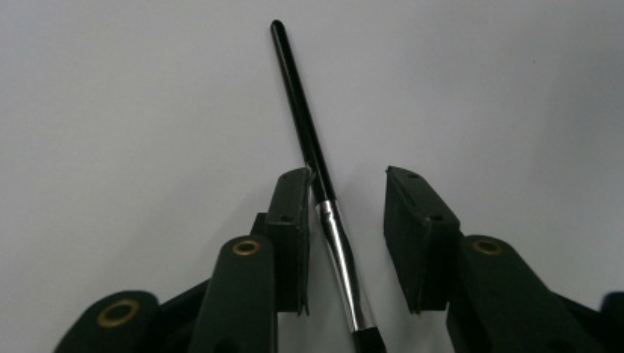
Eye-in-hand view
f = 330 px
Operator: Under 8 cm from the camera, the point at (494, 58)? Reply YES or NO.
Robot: NO
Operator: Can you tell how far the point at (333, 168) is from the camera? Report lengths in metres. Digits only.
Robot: 0.122
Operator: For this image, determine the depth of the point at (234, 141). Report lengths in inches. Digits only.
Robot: 5.1
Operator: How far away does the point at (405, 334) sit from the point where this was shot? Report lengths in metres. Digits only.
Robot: 0.094
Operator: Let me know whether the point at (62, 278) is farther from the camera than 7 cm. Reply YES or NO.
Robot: YES
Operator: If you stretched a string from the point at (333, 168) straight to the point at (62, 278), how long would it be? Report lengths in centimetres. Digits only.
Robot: 9.8
